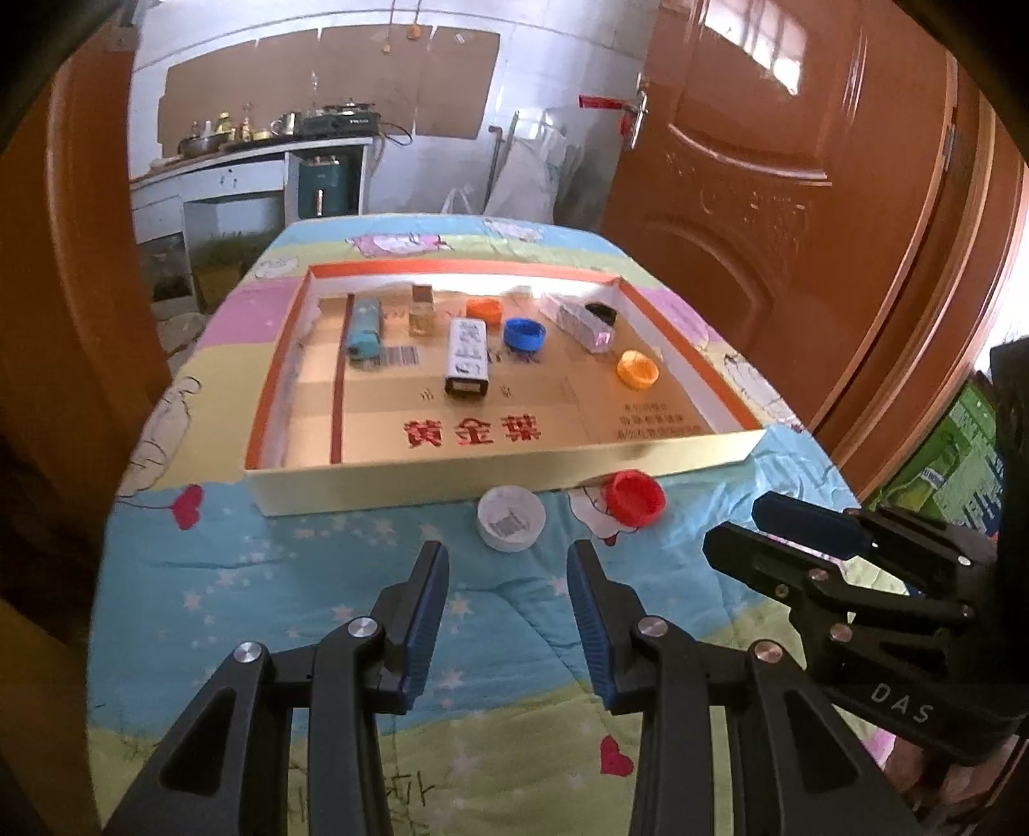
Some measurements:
If the image is rotated 180 degrees, which side of the teal tube does the red cap at (635, 499) end up on: right or left?
Answer: left
If a spotlight sweeping sideways lit the red cap at (635, 499) first and then the teal tube, which way was it moving, right or left?
Answer: left
